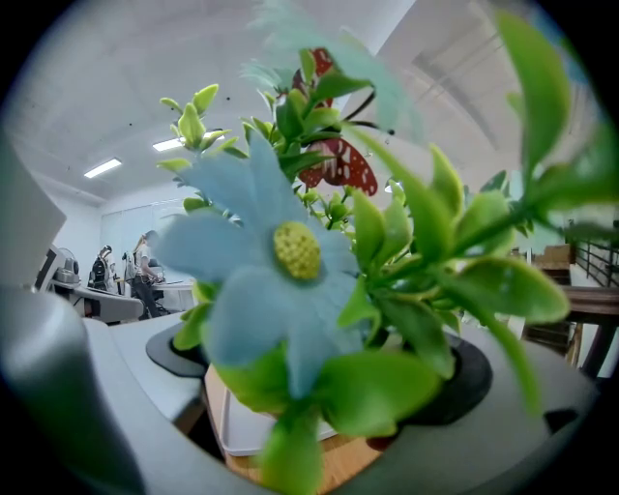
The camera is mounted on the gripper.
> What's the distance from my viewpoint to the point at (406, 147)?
about 290.2 cm
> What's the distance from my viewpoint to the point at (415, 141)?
about 269.0 cm
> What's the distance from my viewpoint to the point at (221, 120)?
about 202.6 cm
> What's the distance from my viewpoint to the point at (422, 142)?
about 270.0 cm
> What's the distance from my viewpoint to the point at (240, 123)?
about 219.4 cm
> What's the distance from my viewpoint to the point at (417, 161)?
about 334.9 cm
